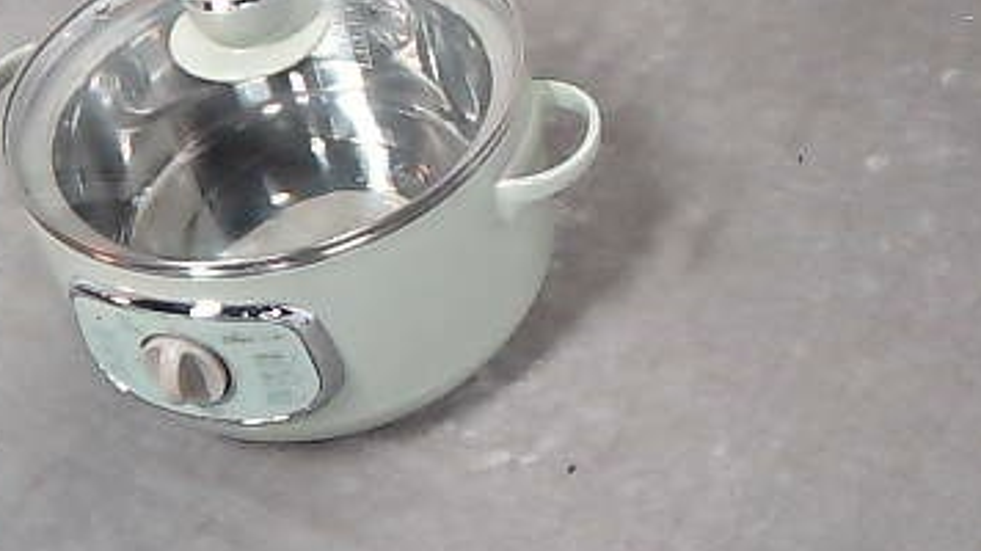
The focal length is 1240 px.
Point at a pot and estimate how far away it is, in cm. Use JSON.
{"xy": [282, 208], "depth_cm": 66.3}
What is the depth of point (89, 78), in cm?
59.4
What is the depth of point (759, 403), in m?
0.586
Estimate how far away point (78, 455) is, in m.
0.608
